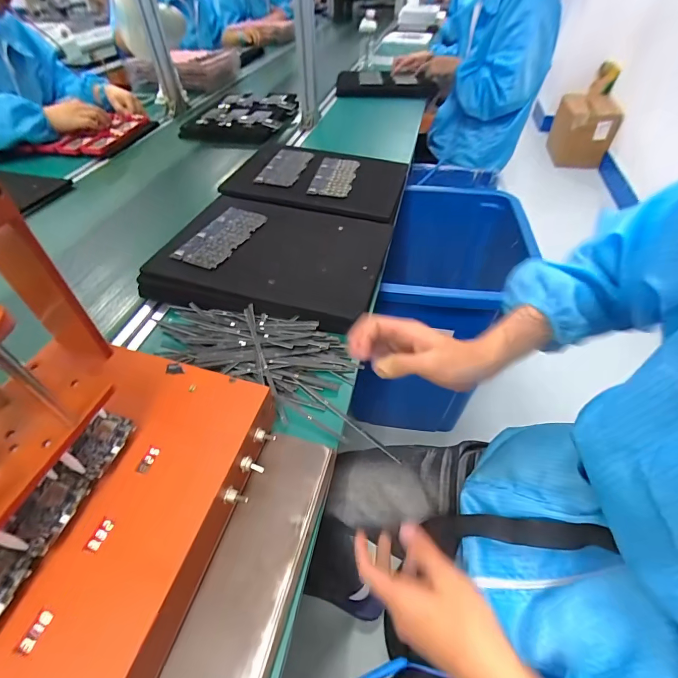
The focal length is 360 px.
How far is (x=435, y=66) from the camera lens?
1136mm

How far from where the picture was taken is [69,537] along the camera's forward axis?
0.863 feet

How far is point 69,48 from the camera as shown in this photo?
1.294 meters

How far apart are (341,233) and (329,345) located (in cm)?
23.1

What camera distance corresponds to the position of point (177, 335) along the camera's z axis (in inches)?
18.71

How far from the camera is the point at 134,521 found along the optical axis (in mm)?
285

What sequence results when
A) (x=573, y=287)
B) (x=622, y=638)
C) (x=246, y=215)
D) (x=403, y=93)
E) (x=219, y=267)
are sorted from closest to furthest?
(x=622, y=638) < (x=573, y=287) < (x=219, y=267) < (x=246, y=215) < (x=403, y=93)

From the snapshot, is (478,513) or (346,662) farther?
(346,662)

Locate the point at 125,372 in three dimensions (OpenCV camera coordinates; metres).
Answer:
(-0.212, 0.033, 0.358)

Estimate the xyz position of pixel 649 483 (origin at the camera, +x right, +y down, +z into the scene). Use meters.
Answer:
(0.195, 0.091, 0.226)

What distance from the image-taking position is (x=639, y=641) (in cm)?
26.4

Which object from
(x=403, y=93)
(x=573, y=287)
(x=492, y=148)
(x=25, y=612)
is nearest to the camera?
(x=25, y=612)

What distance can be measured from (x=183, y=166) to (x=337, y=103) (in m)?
0.519

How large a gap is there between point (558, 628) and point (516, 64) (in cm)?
134.2

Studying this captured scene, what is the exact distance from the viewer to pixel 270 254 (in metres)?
0.547

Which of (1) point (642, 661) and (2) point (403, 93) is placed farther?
(2) point (403, 93)

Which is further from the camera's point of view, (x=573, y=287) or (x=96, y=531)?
(x=573, y=287)

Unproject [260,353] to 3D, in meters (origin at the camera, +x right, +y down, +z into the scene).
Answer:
(-0.097, 0.018, 0.443)

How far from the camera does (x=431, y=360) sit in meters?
0.337

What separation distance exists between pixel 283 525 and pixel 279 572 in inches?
1.43

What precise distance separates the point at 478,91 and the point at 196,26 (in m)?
0.953

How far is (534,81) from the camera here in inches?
49.48

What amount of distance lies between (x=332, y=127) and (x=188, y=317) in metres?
1.031
